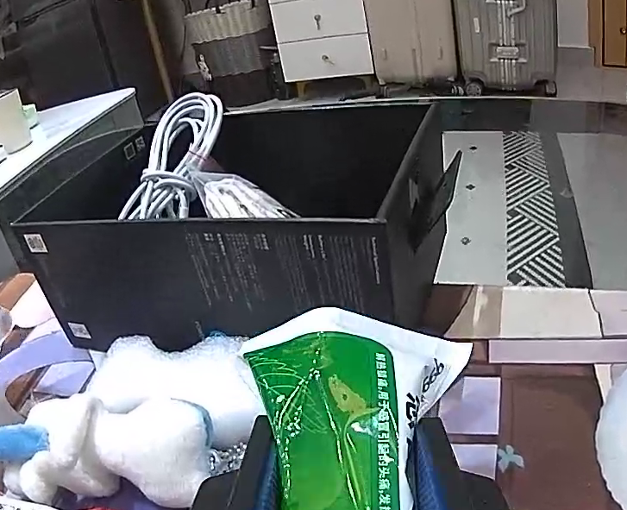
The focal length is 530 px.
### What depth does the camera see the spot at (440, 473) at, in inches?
3.5

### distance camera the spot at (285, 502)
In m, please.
0.100

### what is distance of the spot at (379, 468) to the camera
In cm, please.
10.1

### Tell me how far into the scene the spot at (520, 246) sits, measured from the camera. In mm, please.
931

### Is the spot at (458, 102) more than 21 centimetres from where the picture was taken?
yes

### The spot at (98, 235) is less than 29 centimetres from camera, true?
yes

